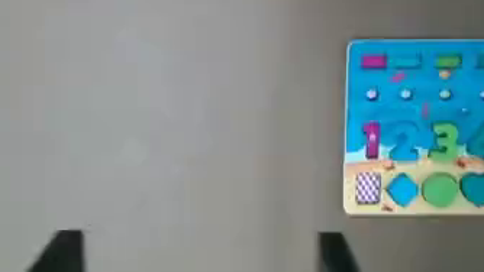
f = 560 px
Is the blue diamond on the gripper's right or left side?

Right, judging by the image.

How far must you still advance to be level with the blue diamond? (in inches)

Approximately 15.3 in.

